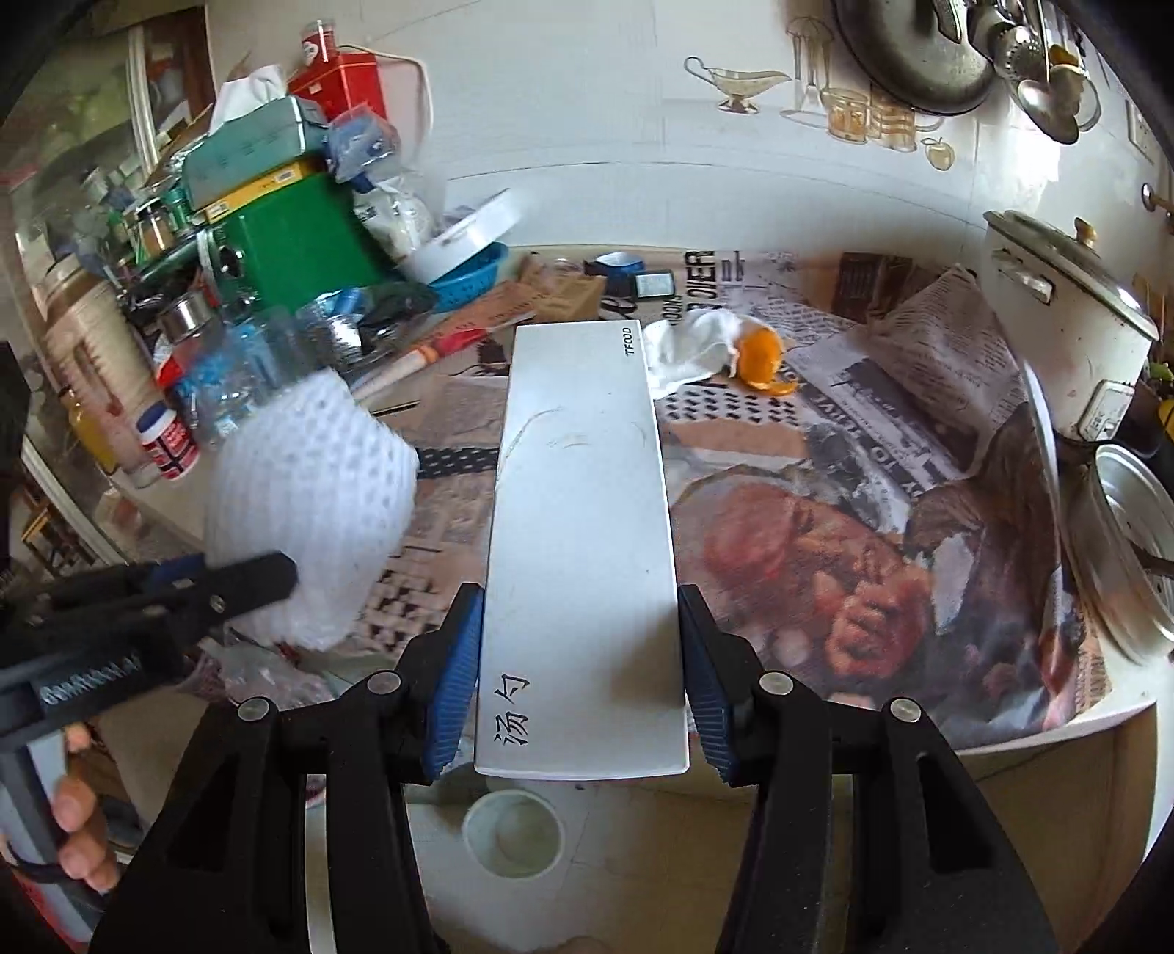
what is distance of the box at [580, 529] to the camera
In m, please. 0.124 m or so.
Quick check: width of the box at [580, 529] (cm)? Somewhere near 5.1 cm.
